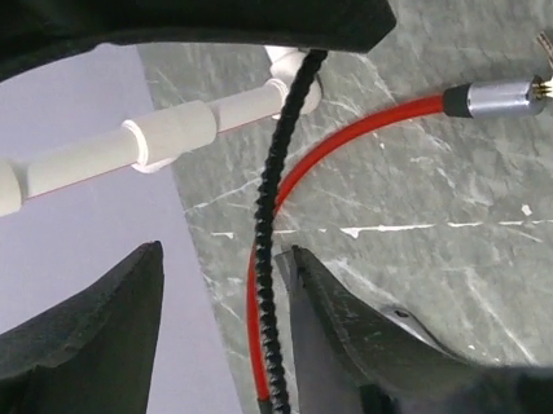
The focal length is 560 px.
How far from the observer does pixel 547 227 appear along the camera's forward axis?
0.376 meters

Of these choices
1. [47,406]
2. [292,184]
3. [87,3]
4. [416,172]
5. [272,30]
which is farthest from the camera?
[292,184]

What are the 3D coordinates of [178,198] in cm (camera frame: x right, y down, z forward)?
(-13.0, -1.1, 72.9)

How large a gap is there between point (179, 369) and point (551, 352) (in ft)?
1.523

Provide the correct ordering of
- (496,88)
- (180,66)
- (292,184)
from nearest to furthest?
1. (496,88)
2. (292,184)
3. (180,66)

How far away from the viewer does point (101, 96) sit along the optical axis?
0.674 metres

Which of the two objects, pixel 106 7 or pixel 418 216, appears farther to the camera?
pixel 418 216

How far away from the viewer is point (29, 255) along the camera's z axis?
0.614 meters

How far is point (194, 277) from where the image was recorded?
2.430 ft

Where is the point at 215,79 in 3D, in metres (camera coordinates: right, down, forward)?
(-0.066, -0.137, 0.596)

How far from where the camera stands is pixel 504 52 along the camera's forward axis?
362 millimetres

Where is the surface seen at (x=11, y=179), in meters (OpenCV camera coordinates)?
(-0.151, -0.016, 0.309)

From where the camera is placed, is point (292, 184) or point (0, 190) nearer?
point (0, 190)

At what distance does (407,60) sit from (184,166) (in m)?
0.357

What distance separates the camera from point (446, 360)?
8.2 centimetres

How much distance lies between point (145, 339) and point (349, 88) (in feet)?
1.244

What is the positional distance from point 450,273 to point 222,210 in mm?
298

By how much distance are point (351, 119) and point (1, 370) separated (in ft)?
1.401

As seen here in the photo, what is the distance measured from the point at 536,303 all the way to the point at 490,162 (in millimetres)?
104

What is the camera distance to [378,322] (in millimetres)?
94

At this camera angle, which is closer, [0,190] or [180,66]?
[0,190]

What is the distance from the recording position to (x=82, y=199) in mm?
654

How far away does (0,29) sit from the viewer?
0.102 m
